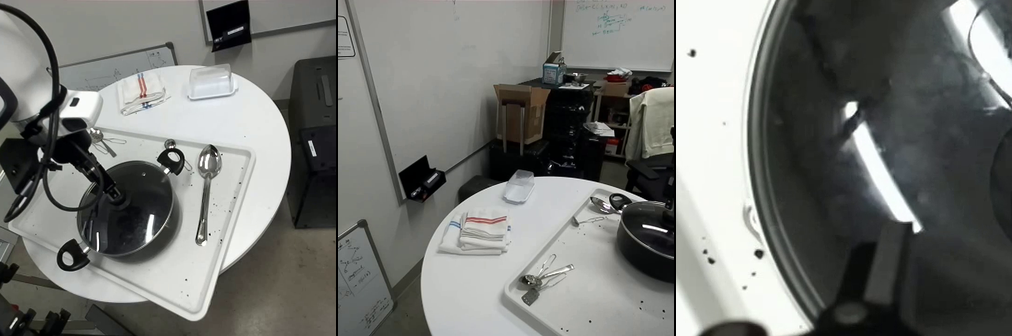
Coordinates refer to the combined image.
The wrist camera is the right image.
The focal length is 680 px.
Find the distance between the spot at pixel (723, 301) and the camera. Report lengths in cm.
47.5 cm.
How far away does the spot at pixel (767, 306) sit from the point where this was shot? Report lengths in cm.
46.7 cm.
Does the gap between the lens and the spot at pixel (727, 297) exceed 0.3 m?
Yes.
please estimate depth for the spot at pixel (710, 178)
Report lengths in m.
0.455 m.
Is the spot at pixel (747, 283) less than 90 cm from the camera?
Yes.
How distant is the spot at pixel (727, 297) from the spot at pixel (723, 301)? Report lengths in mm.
4 mm.
